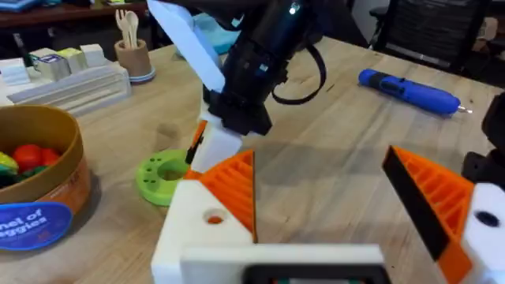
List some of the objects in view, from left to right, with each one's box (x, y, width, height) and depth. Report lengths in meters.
- small box: [0, 58, 30, 27], 0.425 m
- brown round bowl: [0, 106, 84, 98], 0.331 m
- red toy vegetable: [12, 144, 31, 29], 0.301 m
- small box: [29, 48, 28, 23], 0.453 m
- small box: [38, 54, 32, 27], 0.445 m
- red toy vegetable: [42, 148, 18, 18], 0.320 m
- small box: [58, 48, 30, 26], 0.477 m
- small box: [80, 44, 27, 23], 0.495 m
- brown cup: [114, 39, 38, 38], 0.558 m
- wooden fork: [115, 9, 17, 40], 0.559 m
- wooden spoon: [125, 11, 14, 37], 0.564 m
- green plastic ring: [136, 150, 53, 56], 0.359 m
- blue electric screwdriver: [359, 69, 114, 46], 0.568 m
- black mesh chair: [370, 0, 122, 73], 1.487 m

